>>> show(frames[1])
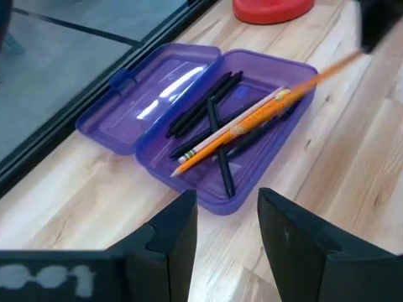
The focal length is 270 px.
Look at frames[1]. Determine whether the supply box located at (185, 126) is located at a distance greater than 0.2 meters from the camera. yes
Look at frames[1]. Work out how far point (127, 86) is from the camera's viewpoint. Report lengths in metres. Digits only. 0.443
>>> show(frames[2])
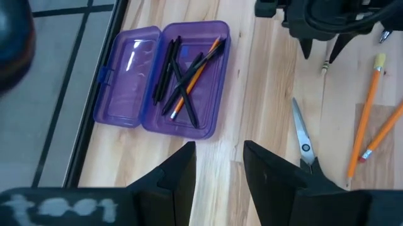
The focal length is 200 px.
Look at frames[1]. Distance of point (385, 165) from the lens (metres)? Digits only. 0.275
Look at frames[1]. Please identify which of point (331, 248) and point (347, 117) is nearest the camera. point (331, 248)
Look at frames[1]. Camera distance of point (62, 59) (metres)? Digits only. 2.283
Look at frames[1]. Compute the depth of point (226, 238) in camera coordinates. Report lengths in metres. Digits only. 0.267
